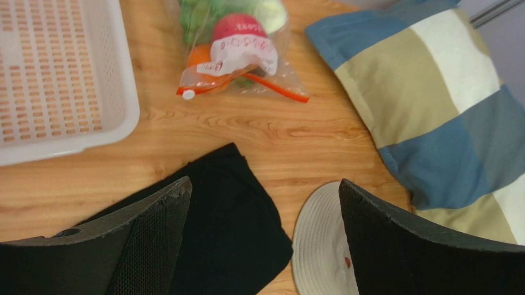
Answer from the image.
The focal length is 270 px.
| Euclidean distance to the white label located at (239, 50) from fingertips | 23.5 centimeters |
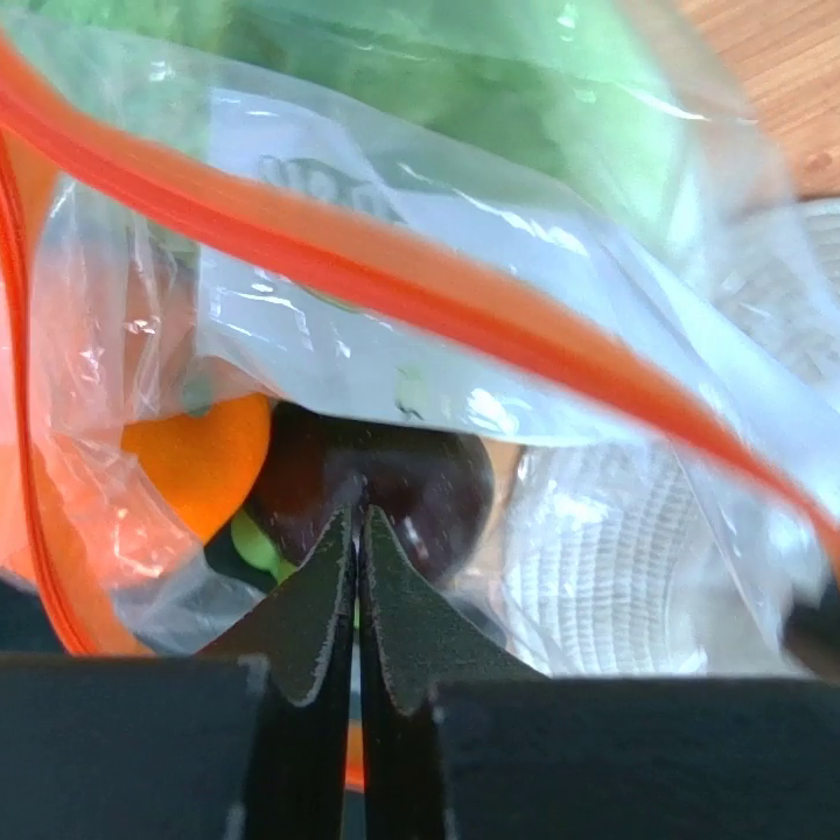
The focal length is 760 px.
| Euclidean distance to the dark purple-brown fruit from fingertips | 2.3 centimeters |
